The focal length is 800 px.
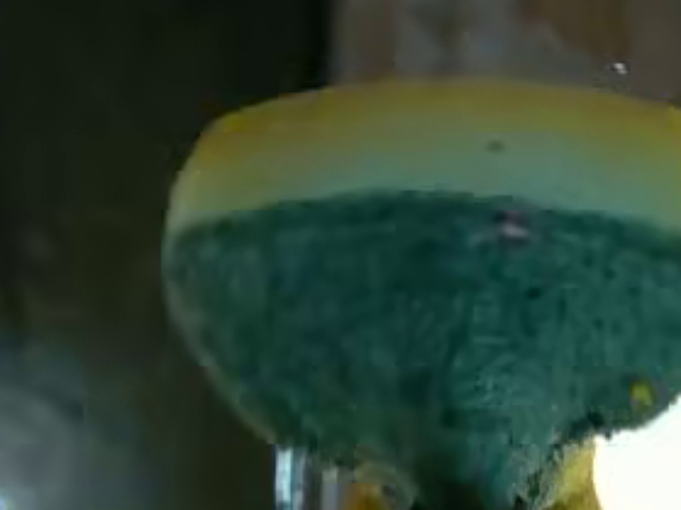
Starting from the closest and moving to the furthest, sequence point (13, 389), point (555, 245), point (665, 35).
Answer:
point (555, 245)
point (665, 35)
point (13, 389)

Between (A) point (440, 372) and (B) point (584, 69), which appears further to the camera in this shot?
(B) point (584, 69)

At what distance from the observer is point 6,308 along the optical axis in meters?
0.23

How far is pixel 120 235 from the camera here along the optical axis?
22.4 cm

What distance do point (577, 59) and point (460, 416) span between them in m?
0.13

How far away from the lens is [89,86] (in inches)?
8.32

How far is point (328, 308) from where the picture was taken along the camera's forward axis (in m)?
0.09

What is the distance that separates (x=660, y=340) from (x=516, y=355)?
0.02 m

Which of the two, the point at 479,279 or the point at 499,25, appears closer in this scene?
the point at 479,279

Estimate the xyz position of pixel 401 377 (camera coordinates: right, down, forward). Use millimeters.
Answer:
(7, 14, 93)

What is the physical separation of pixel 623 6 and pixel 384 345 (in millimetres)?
135

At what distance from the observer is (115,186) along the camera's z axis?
0.22 meters

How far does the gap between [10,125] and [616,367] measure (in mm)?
176

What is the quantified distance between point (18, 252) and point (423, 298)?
16.8cm

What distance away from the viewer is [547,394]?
0.302 feet

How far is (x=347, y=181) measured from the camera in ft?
0.30

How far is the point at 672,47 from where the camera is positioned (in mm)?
189

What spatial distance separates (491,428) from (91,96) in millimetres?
156

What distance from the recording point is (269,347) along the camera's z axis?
0.10 metres

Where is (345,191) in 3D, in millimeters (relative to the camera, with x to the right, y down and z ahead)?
(1, -7, 90)

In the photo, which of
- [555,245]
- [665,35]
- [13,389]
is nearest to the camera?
[555,245]

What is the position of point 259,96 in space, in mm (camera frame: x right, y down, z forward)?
(-19, -40, 207)

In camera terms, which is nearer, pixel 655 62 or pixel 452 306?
pixel 452 306
